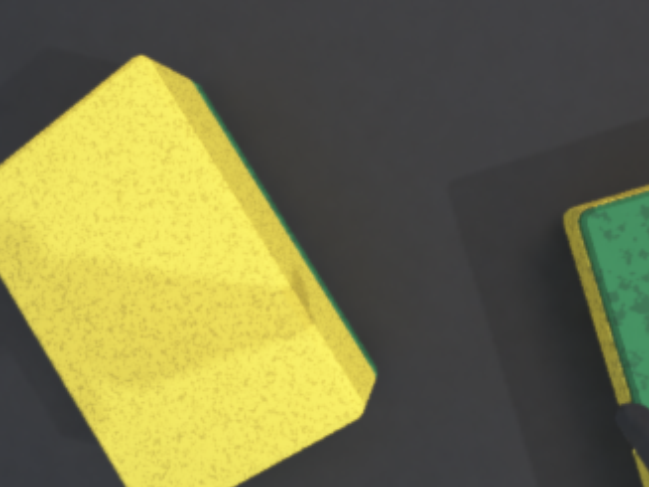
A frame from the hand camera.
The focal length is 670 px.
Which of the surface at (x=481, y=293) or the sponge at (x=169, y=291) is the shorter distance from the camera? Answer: The sponge at (x=169, y=291).
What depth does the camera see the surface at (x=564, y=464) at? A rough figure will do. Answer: 18 cm.
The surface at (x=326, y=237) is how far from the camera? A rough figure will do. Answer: 19 cm.
